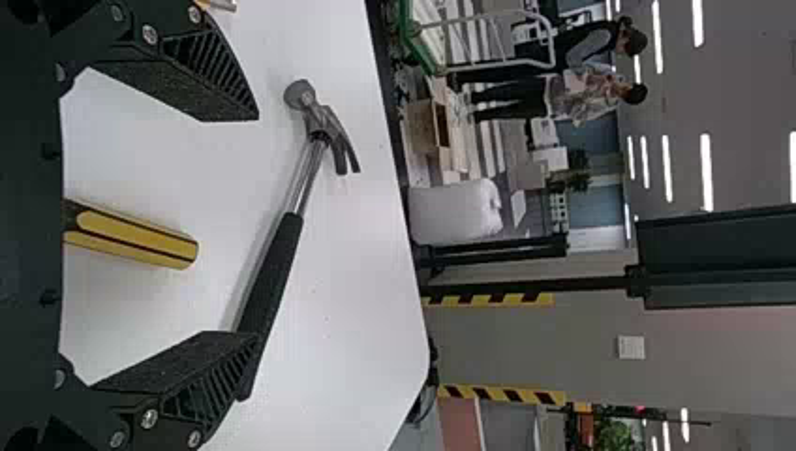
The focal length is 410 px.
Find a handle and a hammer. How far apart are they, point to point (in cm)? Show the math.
Handle: at (263, 301), depth ~ 27.7 cm
Hammer: at (327, 138), depth ~ 36.4 cm
Difference across the image ~ 13.2 cm
Depth difference = 36.4 - 27.7 = 8.7 cm
Total distance = sqrt(difference across the image**2 + depth difference**2) = sqrt(13.2**2 + 8.7**2) = 15.8 cm
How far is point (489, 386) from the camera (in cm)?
247.6
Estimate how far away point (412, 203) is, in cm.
250.5
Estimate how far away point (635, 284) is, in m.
1.398
